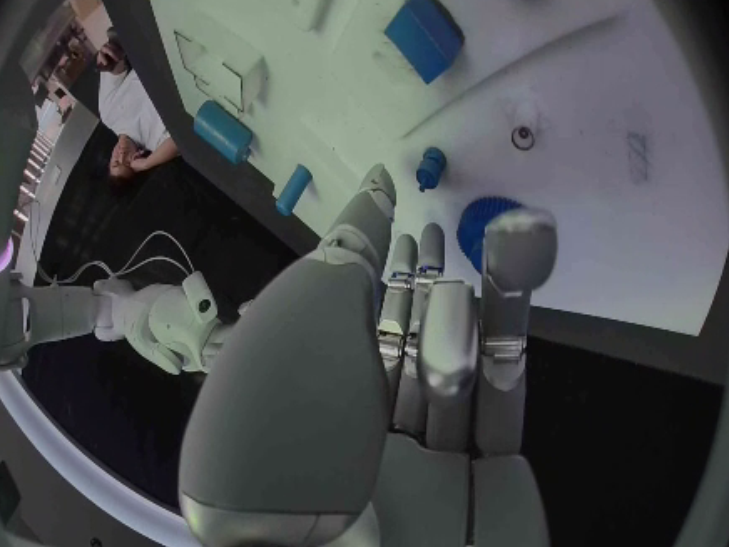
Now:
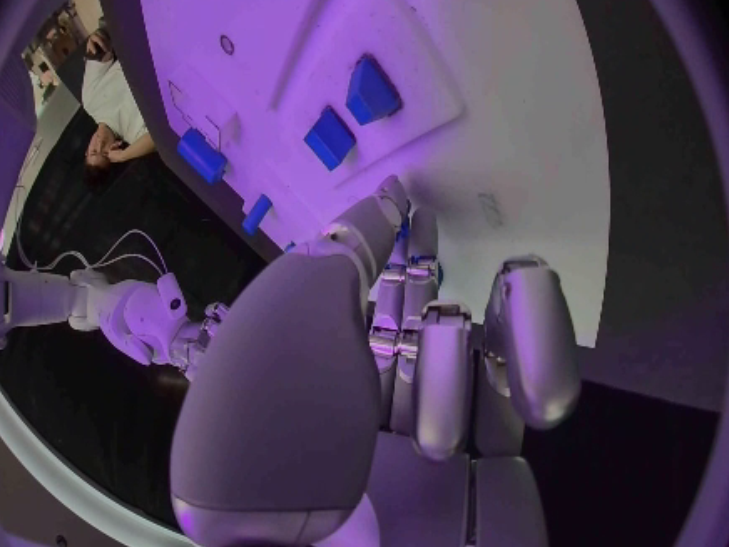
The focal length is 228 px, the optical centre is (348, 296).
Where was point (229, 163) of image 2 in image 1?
[255, 136]
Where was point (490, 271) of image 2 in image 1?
[615, 246]
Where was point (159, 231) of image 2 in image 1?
[188, 234]
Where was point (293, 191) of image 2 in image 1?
[342, 154]
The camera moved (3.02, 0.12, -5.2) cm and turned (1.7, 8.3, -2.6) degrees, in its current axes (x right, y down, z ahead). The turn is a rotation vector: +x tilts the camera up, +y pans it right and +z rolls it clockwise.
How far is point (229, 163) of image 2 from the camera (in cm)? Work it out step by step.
Same point in image 1: (255, 136)
Lens distortion: too large to triangulate
Depth ≈ 24.7 cm
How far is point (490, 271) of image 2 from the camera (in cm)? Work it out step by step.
Same point in image 1: (615, 246)
Lens distortion: too large to triangulate
Depth ≈ 13.7 cm
